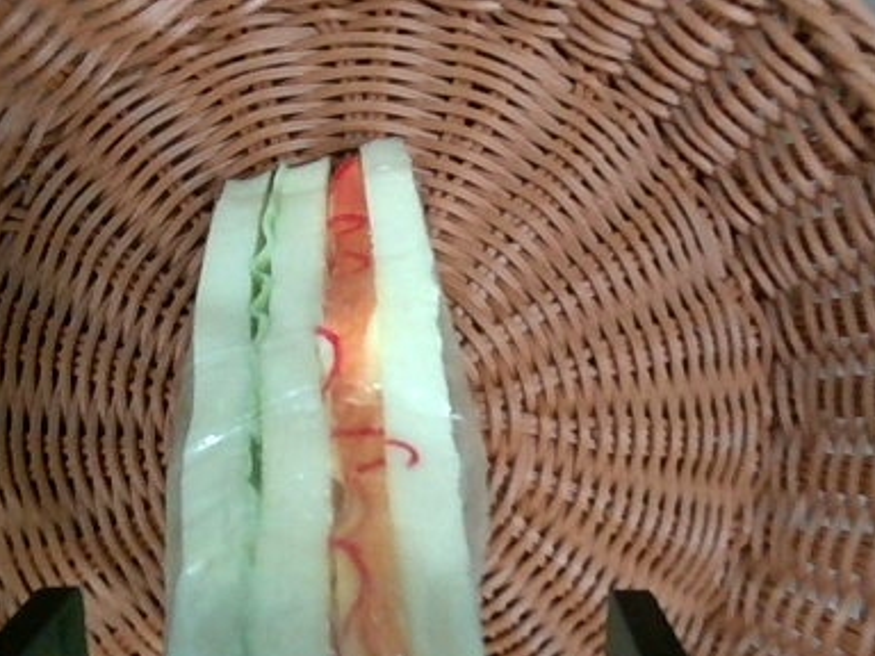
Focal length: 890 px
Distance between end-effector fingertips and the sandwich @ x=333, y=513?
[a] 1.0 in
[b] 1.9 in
a
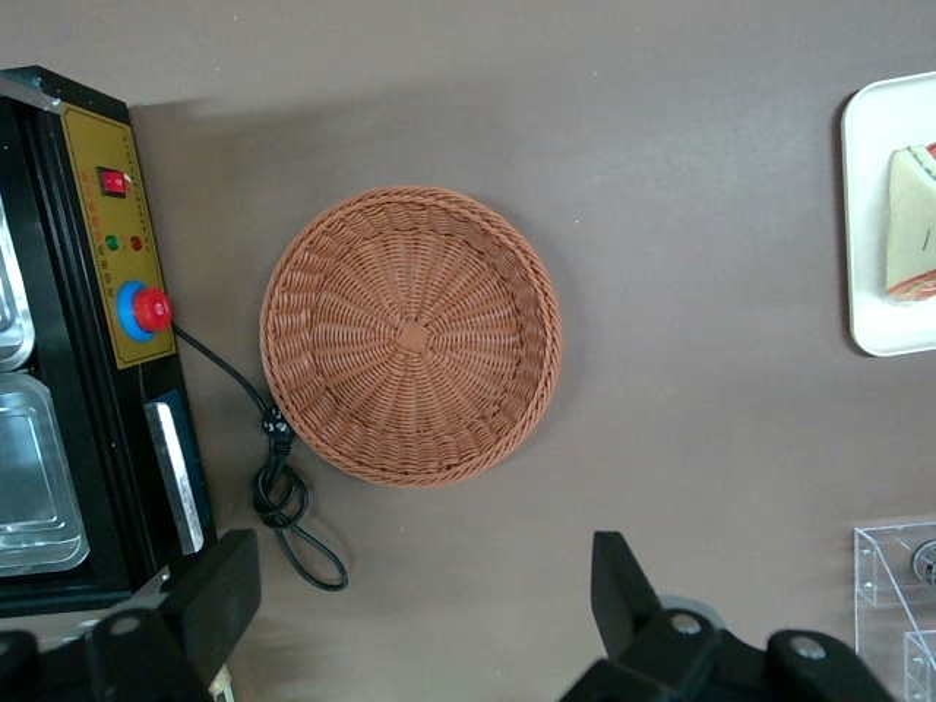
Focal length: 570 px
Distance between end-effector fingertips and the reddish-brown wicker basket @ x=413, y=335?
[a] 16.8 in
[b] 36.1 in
a
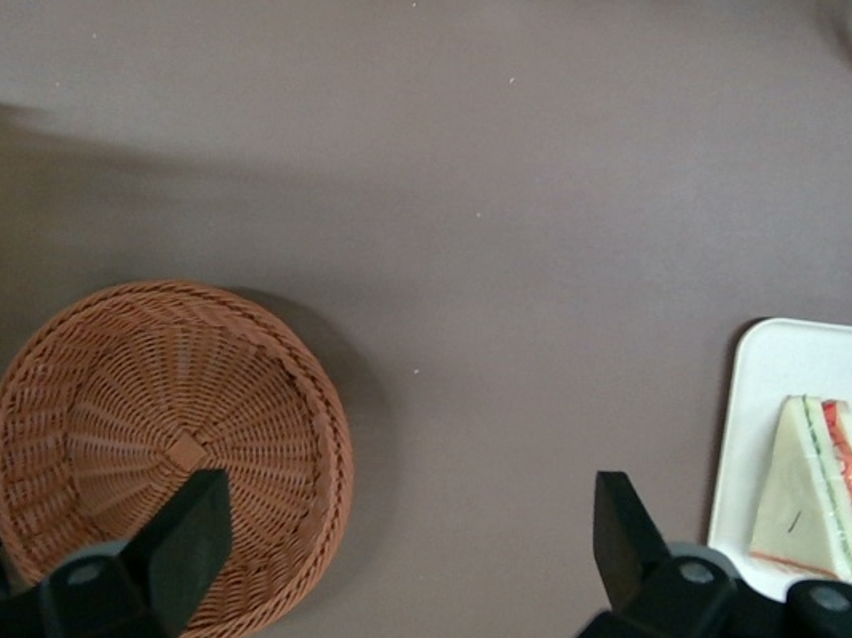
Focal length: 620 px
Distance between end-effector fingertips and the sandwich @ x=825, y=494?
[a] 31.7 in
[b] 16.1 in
b
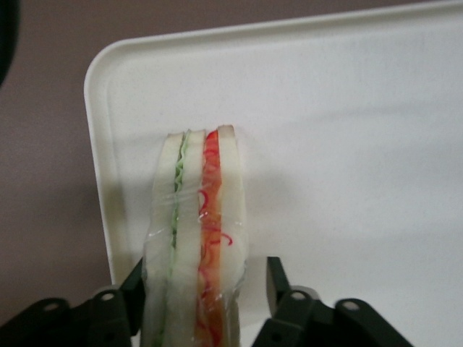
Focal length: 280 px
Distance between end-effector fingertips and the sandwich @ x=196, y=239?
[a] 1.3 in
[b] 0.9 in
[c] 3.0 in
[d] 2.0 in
a
